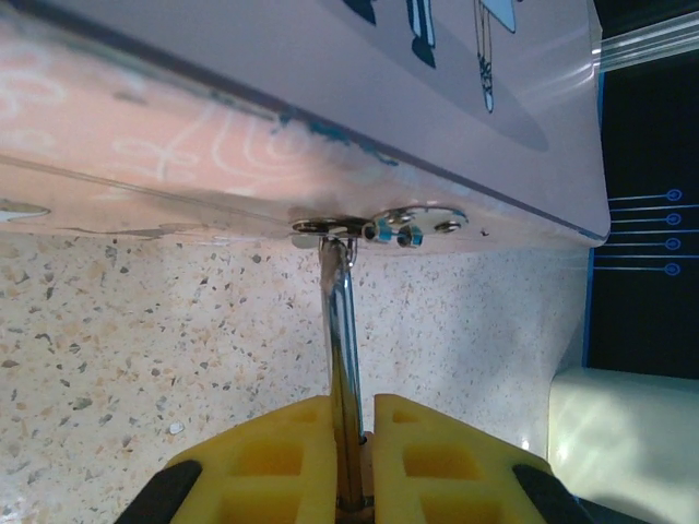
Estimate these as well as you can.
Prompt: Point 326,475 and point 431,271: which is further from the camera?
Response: point 431,271

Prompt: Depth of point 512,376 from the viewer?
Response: ~362 millimeters

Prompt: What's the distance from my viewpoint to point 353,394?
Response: ~76 millimeters

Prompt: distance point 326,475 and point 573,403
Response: ~448 millimeters

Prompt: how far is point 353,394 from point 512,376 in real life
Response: ~327 millimeters

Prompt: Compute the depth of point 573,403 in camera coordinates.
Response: ~427 millimeters

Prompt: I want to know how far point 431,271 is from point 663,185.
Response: ~563 millimeters

